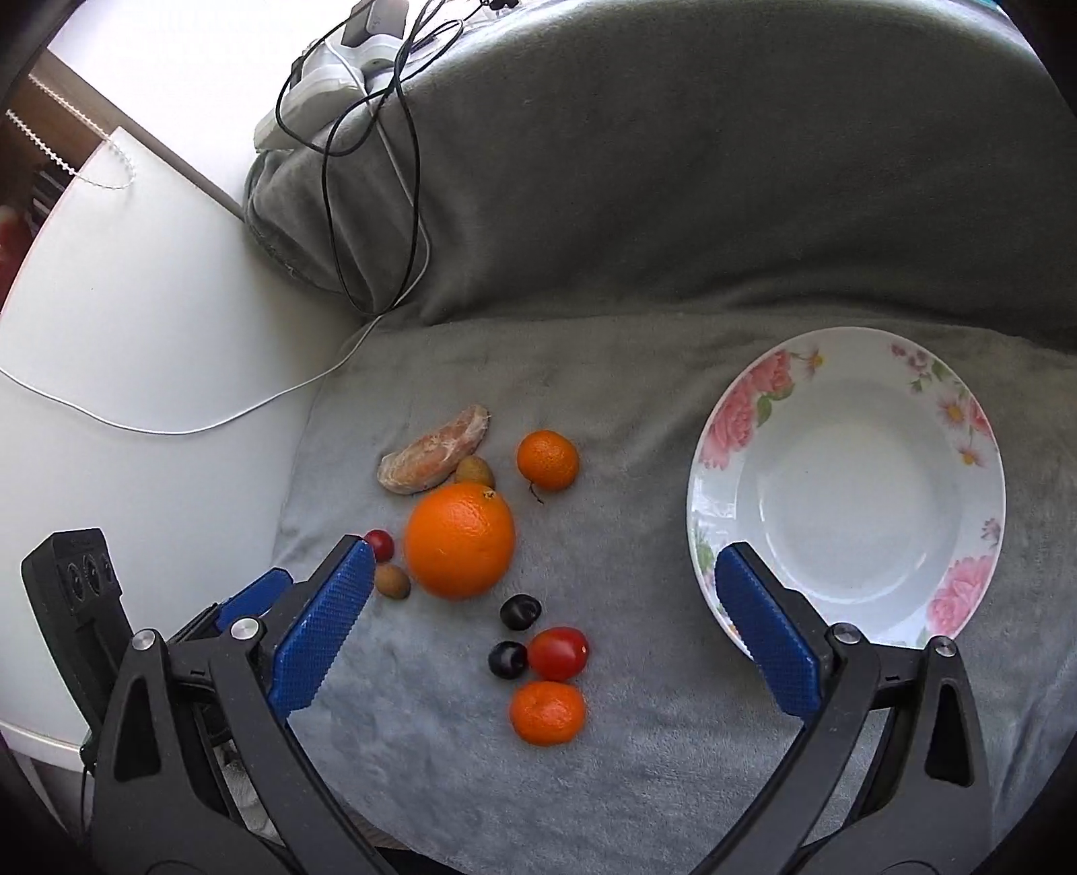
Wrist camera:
[request] Suppose a laser rangefinder on the camera measures both. Which reflection returns sooner, the grey blanket roll or the small brownish fruit seen at x=474, y=471?
[reply] the grey blanket roll
[request] Would a gripper nudging the grey blanket roll straight to the image's closest side edge push it right or left?
[reply] right
[request] Flicking between left and right images of a stereo camera here, which would appear to jump less: the grey blanket roll or the cherry tomato seen at x=381, y=544?
[reply] the cherry tomato
[request] A person stands opposite the camera, facing it. Is 'reach left from the big orange seen at x=460, y=542' the right advice for getting the grey blanket roll?
[reply] yes
